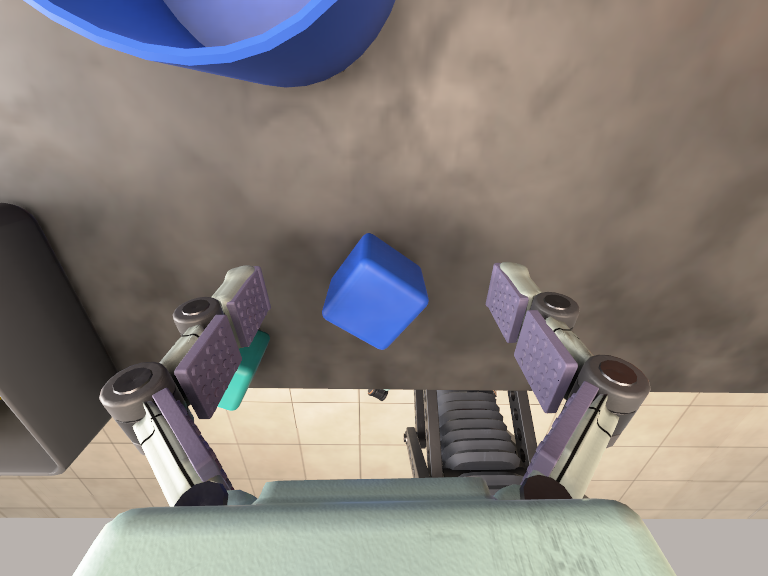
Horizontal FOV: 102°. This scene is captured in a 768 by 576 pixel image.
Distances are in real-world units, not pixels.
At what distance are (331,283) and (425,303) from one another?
0.05 meters

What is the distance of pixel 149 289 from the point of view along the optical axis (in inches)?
7.07

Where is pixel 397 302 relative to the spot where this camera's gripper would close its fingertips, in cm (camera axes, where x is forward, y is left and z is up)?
(0.1, -0.9, -0.6)

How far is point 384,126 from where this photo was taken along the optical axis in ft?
0.46

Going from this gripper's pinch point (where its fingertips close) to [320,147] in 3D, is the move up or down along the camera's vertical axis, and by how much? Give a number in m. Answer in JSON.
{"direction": "up", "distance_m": 0.065}

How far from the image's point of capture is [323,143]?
14.3cm

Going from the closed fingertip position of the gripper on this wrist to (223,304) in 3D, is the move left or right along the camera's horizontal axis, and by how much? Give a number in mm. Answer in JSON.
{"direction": "left", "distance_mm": 55}

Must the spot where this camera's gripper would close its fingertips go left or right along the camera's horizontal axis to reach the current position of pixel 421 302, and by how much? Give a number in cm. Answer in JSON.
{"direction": "right", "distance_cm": 2.0}

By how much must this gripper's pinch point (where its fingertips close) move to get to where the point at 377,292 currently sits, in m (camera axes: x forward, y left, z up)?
(-0.002, 0.000, -0.002)

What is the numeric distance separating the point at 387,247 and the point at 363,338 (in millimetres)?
47

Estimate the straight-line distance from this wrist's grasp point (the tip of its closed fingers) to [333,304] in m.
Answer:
0.02

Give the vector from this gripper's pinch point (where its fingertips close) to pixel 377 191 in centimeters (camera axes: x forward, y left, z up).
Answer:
(1.4, 0.1, 4.7)

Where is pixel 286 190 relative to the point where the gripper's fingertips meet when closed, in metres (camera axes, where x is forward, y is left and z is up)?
(0.013, 0.045, 0.048)

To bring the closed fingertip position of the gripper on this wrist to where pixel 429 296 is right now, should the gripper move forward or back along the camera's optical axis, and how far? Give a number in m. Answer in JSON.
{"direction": "forward", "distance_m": 0.044}

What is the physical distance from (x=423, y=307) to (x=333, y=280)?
0.167 feet

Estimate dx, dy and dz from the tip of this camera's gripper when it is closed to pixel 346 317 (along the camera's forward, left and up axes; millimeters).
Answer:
(4, 15, -13)

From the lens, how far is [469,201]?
0.513 ft

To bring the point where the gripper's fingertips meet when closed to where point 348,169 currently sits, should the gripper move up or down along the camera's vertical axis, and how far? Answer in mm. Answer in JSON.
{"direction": "up", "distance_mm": 56}

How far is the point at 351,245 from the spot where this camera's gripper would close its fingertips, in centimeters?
3.9

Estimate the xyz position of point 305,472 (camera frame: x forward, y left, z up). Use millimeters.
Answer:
(1823, 457, -1073)
